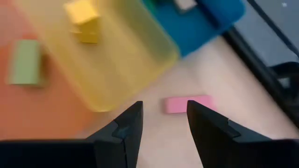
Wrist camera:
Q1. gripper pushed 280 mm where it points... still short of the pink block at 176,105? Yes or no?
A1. no

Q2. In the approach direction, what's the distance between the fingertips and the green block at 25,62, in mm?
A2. roughly 96 mm

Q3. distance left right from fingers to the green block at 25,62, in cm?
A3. left 17.1 cm

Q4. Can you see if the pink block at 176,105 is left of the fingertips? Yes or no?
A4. no

